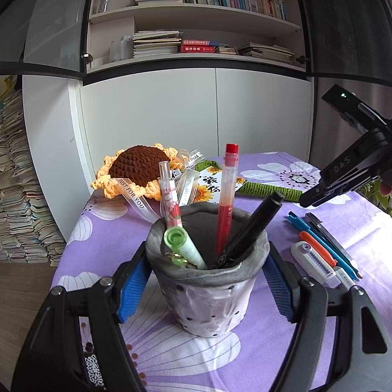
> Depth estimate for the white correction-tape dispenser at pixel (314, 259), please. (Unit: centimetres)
Its depth is about 16.6 cm.
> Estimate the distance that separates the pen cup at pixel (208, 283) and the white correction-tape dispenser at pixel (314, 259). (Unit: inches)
6.2 in or so.
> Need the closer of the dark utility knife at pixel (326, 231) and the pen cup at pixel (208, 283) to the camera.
The pen cup is closer to the camera.
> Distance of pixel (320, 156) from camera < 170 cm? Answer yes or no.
Yes
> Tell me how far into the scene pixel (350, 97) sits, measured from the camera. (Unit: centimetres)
About 11.8 cm from the camera.
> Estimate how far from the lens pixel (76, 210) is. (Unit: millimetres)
Somewhere near 643 mm.
